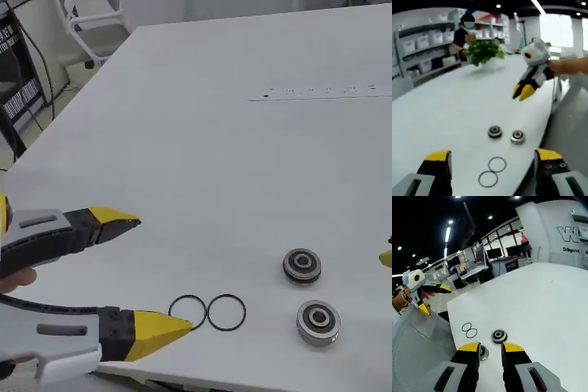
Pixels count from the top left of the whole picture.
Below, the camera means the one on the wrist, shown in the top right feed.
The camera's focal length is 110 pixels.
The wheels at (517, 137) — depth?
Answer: 10.7 in
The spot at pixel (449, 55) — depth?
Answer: 108.4 in
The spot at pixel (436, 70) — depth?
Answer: 82.0 in
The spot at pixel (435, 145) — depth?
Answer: 11.6 in
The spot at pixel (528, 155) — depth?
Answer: 9.2 in
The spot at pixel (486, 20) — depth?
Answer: 119.0 in
